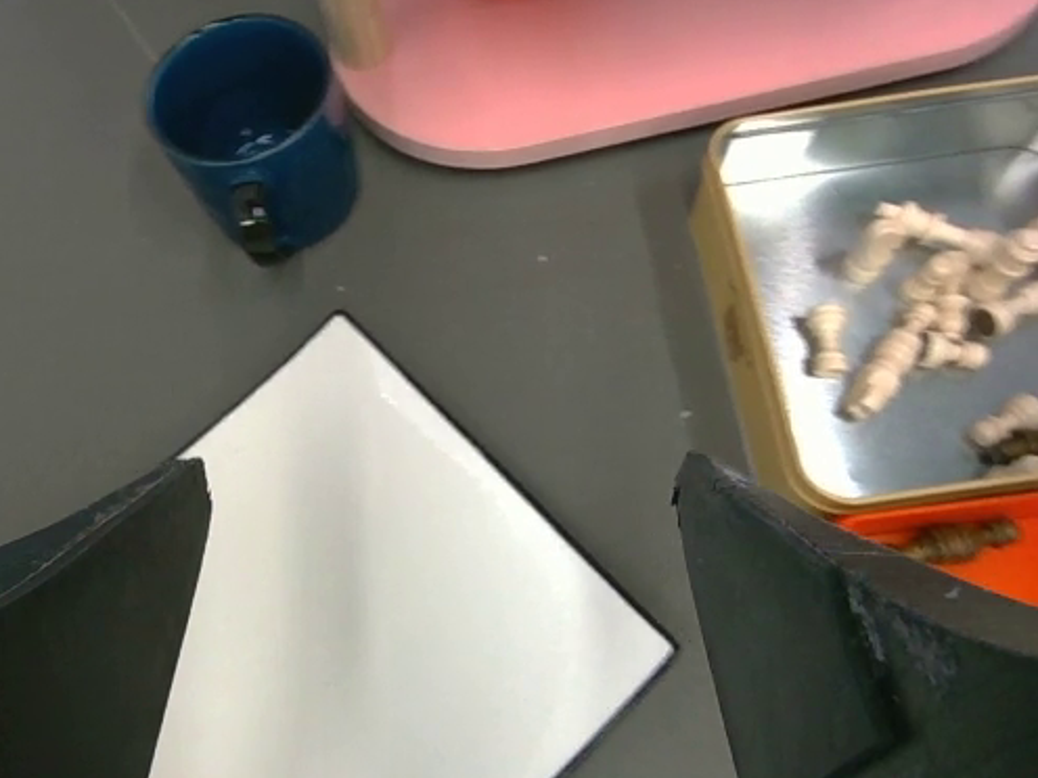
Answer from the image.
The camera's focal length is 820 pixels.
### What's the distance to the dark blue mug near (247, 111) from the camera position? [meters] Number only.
0.430

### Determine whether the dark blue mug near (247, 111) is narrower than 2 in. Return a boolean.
False

